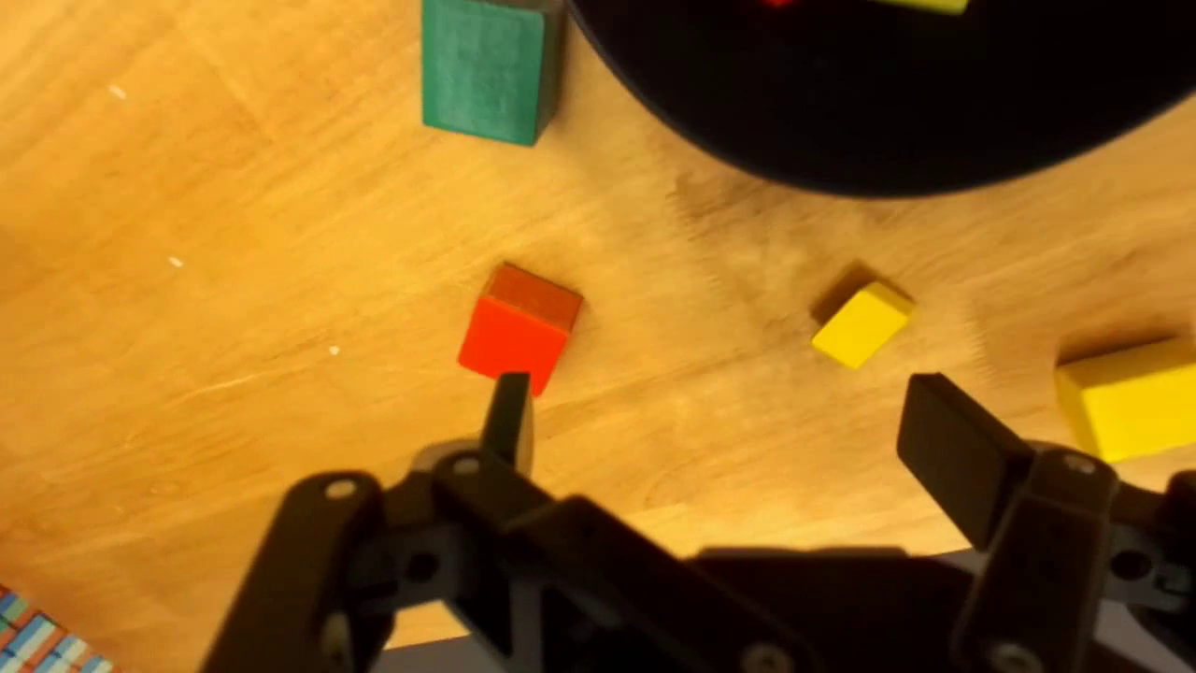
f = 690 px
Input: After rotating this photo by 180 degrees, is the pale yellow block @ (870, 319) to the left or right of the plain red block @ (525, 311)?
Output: left
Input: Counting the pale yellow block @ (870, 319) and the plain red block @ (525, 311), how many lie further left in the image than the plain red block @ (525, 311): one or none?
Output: none
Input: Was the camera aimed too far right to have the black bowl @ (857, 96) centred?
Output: no
